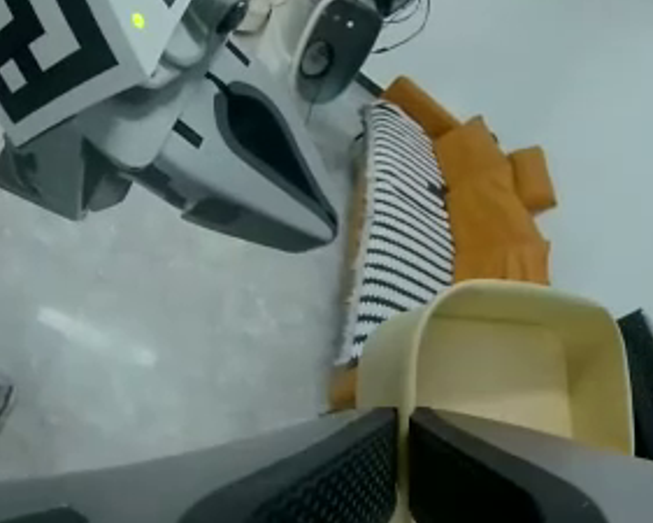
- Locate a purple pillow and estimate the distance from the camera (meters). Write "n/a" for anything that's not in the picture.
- n/a
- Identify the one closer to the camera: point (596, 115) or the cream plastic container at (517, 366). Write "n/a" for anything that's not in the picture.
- The cream plastic container at (517, 366)
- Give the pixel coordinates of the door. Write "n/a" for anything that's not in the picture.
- n/a
